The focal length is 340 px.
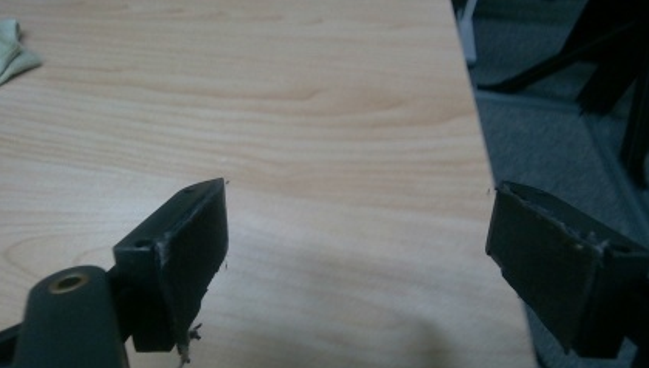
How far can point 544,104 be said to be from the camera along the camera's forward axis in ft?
3.83

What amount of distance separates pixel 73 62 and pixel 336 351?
251 mm

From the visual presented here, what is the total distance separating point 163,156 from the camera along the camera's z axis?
0.17 m

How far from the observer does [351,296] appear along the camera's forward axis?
0.410 feet

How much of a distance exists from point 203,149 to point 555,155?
1.13 m

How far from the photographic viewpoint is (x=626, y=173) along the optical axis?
96.0cm

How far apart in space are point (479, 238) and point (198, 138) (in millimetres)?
146

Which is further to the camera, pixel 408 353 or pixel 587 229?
pixel 408 353

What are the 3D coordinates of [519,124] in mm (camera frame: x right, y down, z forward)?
(641, -195, 1097)

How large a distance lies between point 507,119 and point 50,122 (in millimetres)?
1212

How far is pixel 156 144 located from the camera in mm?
175

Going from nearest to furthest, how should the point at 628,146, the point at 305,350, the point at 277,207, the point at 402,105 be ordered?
the point at 305,350 → the point at 277,207 → the point at 402,105 → the point at 628,146

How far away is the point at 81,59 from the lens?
229 millimetres

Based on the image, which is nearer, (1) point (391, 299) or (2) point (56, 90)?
(1) point (391, 299)

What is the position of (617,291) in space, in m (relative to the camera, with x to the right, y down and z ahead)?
(0.055, 0.020, 0.062)

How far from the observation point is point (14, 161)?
16.5 cm

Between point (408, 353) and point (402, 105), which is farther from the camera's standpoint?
point (402, 105)

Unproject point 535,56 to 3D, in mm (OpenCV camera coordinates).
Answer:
(840, -508, 1330)

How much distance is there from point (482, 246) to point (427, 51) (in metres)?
0.16

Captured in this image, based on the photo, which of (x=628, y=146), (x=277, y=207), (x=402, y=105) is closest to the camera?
(x=277, y=207)

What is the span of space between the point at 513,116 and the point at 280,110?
1.15 metres

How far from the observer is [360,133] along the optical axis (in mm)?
185

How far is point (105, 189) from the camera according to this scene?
0.508 feet
